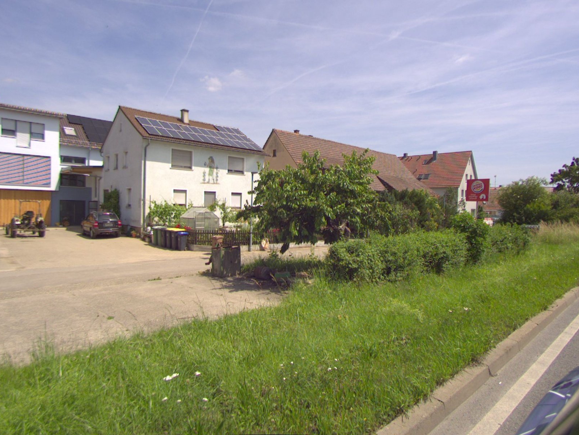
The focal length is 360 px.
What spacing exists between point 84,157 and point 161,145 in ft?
40.5

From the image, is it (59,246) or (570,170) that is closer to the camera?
(59,246)

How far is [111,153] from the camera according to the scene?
92.0 ft

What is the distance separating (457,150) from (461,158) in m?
2.29

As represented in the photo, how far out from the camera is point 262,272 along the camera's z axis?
10765mm

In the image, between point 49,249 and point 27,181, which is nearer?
point 49,249

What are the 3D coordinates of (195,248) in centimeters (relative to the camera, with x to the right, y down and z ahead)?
(-492, 154, 1856)

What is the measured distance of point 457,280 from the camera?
847 cm

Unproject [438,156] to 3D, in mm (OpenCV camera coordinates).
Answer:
(25681, -10126, 63395)

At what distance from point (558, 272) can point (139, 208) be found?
2247 cm

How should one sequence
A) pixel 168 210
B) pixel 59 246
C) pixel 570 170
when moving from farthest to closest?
1. pixel 570 170
2. pixel 168 210
3. pixel 59 246

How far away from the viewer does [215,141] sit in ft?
90.1

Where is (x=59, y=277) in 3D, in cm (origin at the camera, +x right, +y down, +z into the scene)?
(-727, 181, 1101)

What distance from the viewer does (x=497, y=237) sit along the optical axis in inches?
616

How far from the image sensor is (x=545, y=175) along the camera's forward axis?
104ft

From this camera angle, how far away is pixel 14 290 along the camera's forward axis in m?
9.01

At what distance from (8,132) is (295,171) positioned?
29752 millimetres

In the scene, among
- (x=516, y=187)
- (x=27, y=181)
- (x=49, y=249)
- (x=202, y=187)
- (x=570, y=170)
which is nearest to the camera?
(x=49, y=249)

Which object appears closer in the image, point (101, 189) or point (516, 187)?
point (101, 189)

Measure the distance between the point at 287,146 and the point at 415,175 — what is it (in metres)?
24.6

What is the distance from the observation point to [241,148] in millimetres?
28907

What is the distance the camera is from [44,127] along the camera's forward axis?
29214 millimetres

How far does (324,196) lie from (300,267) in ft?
10.3
